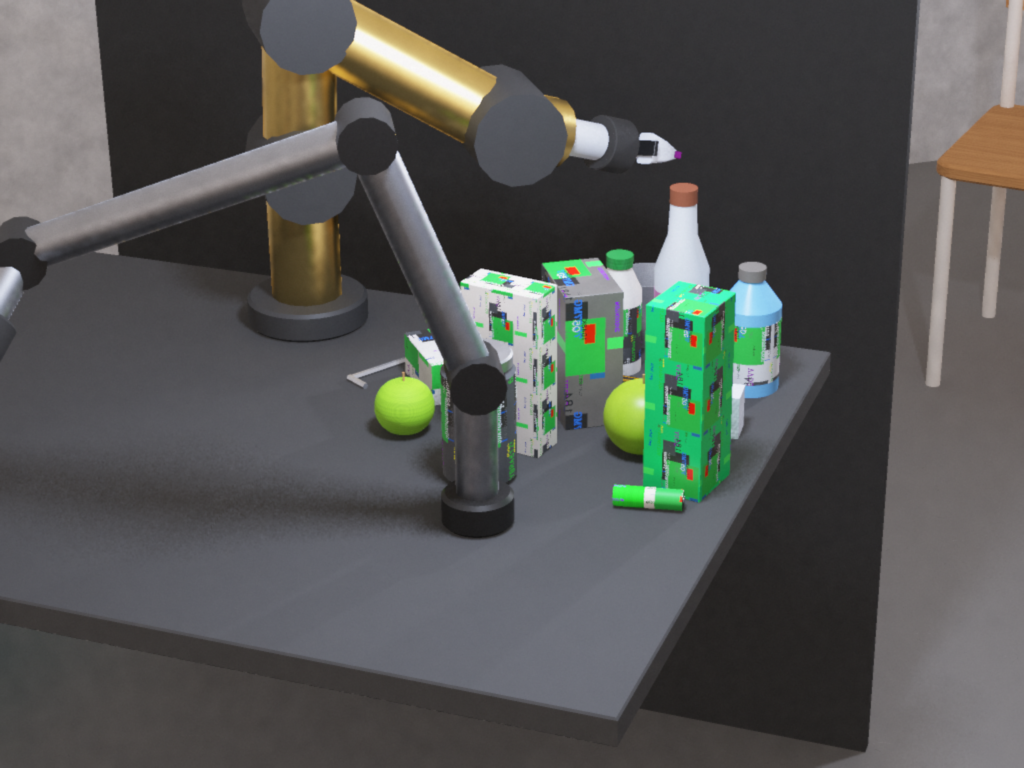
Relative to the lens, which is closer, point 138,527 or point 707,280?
point 138,527

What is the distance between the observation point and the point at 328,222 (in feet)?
8.35

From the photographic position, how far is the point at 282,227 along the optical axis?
253.9cm

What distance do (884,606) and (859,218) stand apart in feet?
3.01

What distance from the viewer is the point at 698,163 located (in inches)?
113.33

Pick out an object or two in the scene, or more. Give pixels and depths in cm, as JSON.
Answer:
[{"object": "hex key", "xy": [373, 370], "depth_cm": 248.0}, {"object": "box", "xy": [586, 339], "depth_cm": 230.7}]

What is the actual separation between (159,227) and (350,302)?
0.54 metres

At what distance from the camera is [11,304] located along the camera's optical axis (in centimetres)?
210.7

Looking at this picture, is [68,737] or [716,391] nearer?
[716,391]

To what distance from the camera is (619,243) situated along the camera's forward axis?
2.97 m

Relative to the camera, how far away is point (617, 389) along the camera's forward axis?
2277 millimetres

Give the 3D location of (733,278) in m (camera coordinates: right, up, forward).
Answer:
(0.297, 0.141, 2.928)

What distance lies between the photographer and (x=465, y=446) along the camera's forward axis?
2.11 meters

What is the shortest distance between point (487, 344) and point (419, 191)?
0.97 metres

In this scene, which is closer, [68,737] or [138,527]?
[138,527]

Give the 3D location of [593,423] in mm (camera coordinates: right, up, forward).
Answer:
(88, -43, 2351)

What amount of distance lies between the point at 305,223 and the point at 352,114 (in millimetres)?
563

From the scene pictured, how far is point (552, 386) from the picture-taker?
2.28 m
